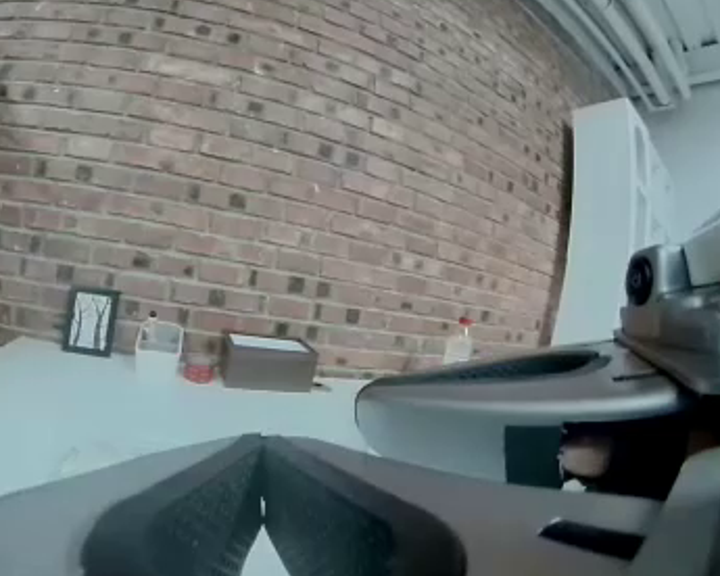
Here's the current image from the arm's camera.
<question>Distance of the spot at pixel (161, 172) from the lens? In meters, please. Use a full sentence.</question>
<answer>The distance from the camera to the spot at pixel (161, 172) is 0.578 m.</answer>
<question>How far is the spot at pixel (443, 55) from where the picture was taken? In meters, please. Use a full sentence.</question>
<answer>From where the picture was taken, the spot at pixel (443, 55) is about 0.951 m away.</answer>
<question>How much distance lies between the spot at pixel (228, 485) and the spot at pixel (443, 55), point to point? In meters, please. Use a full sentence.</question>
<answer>The vector from the spot at pixel (228, 485) to the spot at pixel (443, 55) has a length of 1.254 m.</answer>
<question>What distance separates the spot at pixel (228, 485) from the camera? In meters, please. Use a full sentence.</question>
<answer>Relative to the camera, the spot at pixel (228, 485) sits at a depth of 0.073 m.</answer>
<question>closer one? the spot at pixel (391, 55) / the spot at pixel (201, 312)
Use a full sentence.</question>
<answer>In the comparison between the spot at pixel (391, 55) and the spot at pixel (201, 312), the closer to the camera is the spot at pixel (201, 312).</answer>
